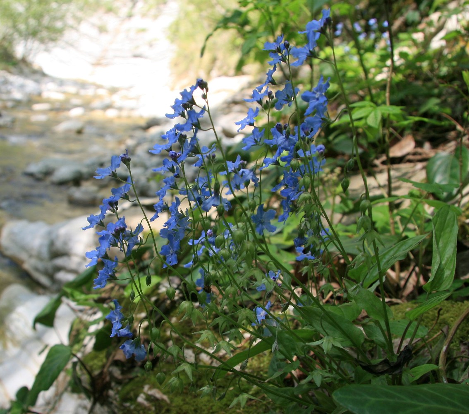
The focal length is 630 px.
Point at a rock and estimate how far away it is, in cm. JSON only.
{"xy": [45, 167], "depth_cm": 417.6}
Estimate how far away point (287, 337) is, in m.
0.95
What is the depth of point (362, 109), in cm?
137.2
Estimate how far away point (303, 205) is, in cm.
92.6
